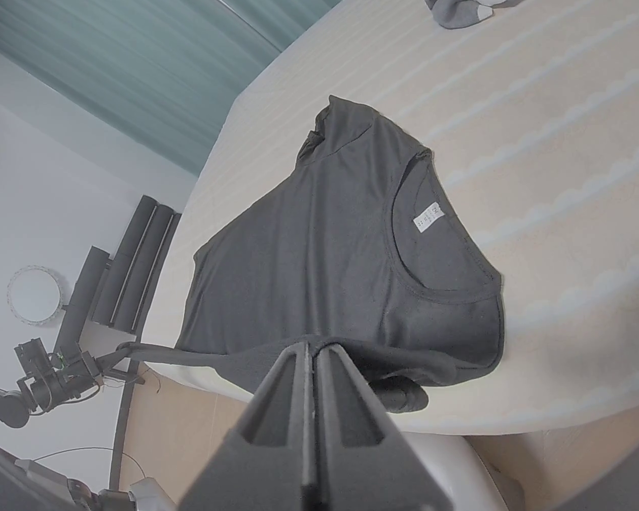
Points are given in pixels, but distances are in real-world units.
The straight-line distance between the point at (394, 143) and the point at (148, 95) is 234.6 centimetres.
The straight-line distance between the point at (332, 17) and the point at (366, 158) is 99.5 centimetres.
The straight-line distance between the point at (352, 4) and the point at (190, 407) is 207.9 centimetres.
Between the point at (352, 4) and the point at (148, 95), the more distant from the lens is the point at (148, 95).
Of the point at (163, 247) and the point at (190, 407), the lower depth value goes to the point at (190, 407).
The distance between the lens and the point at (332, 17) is 84.2 centimetres.
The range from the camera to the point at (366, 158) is 35.4 centimetres.
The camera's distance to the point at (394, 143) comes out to 31.9 centimetres.
